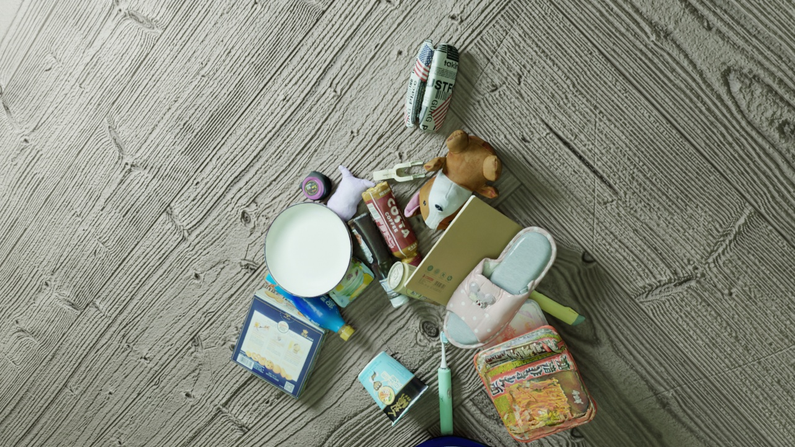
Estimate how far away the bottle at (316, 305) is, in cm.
119.7
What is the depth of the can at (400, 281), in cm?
109.2
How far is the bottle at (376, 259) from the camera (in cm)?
112.7
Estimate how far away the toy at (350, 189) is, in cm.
114.2
